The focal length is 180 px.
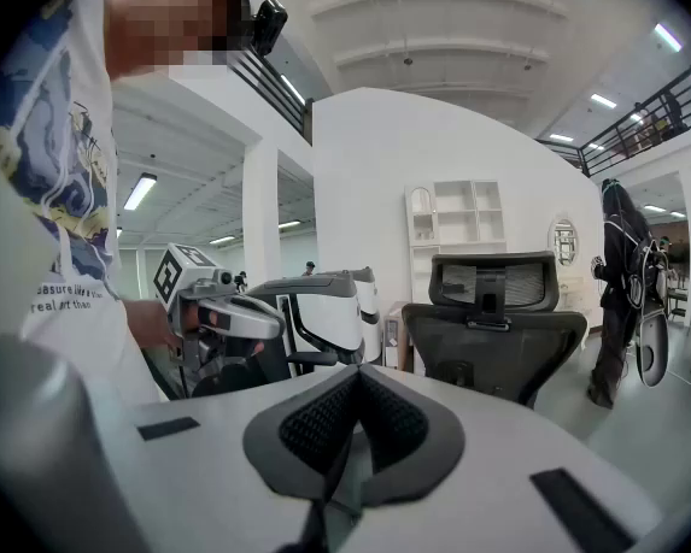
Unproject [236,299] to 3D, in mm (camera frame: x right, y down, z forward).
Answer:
(-156, 32, 242)

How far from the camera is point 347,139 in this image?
2108 millimetres

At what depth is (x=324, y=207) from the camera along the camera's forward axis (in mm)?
2319

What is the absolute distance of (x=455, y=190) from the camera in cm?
170.1

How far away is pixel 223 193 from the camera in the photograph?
8.795 feet

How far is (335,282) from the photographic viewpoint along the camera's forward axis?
3.171 ft

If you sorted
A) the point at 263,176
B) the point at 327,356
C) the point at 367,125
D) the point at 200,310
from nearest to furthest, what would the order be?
the point at 200,310 → the point at 327,356 → the point at 263,176 → the point at 367,125

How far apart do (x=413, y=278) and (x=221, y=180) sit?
9.922 ft

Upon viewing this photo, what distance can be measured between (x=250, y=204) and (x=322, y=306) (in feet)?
4.090

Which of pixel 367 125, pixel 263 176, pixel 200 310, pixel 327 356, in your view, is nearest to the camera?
pixel 200 310

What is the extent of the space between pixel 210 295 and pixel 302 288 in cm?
72.5

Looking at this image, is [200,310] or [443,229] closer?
[200,310]

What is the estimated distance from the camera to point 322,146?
7.407 feet

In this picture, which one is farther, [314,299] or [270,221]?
[270,221]

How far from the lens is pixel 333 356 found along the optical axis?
0.784m

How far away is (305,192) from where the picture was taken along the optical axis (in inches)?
120.29

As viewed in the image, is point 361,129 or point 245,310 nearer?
point 245,310

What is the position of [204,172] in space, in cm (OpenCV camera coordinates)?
(-200.3, -145.6, 204.9)

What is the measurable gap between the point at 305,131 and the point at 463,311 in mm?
3161

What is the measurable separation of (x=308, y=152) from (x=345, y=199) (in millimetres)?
882

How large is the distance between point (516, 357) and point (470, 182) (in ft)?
5.864

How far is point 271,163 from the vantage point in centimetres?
156.8

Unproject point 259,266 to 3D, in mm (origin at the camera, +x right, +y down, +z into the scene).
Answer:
(-735, -85, 1501)
